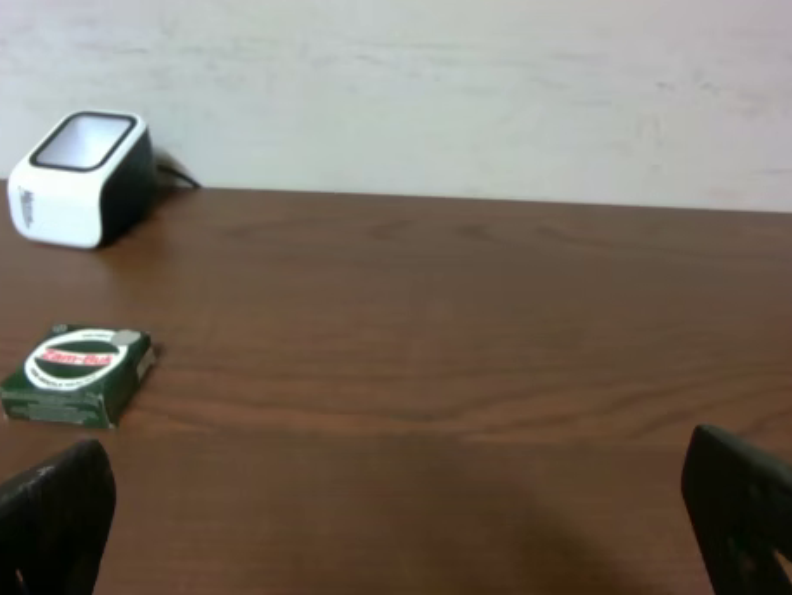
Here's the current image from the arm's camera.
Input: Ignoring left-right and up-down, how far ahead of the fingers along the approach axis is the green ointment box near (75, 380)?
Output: 7.5 in
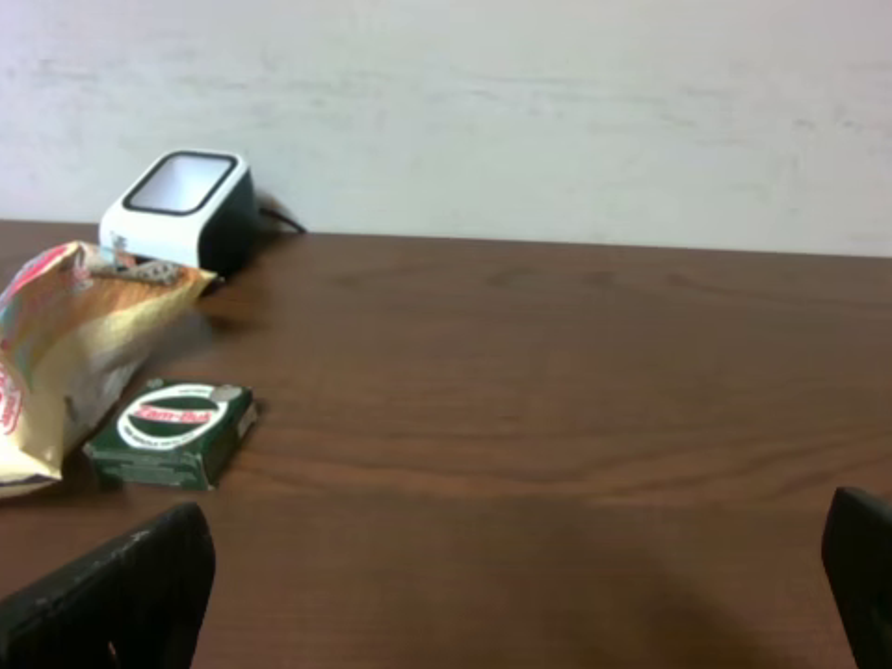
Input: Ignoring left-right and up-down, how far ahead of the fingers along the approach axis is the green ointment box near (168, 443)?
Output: 7.4 in
